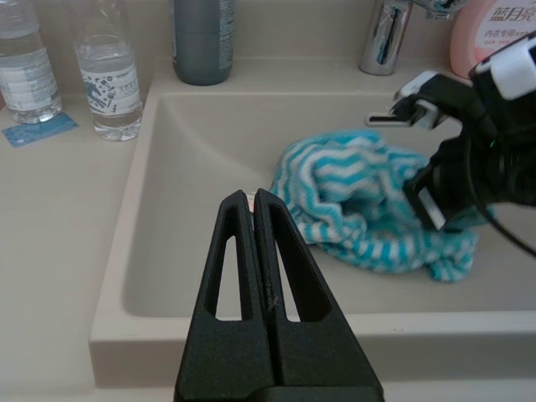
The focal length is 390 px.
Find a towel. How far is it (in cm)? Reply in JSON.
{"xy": [347, 198], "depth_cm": 37.4}
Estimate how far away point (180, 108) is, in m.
0.467
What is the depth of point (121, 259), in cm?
24.8
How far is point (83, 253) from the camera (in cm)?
34.0
